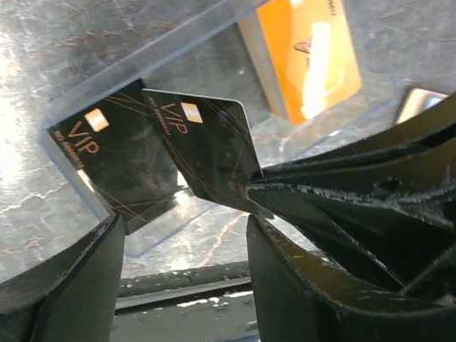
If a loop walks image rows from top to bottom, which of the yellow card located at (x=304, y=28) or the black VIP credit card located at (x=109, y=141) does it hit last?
The black VIP credit card

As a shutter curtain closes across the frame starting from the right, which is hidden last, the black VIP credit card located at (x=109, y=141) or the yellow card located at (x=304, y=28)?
The black VIP credit card

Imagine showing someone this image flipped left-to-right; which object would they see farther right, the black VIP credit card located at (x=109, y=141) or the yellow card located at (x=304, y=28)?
The black VIP credit card

